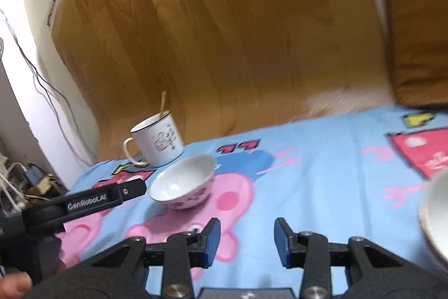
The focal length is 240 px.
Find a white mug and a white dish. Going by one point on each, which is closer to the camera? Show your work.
White mug: at (158, 139), depth ≈ 42.1 cm
White dish: at (185, 183), depth ≈ 31.4 cm
Comparison: 31.4 < 42.1
Closer to the camera: white dish
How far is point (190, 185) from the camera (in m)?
0.314
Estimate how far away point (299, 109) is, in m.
0.435
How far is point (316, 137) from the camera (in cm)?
33.5
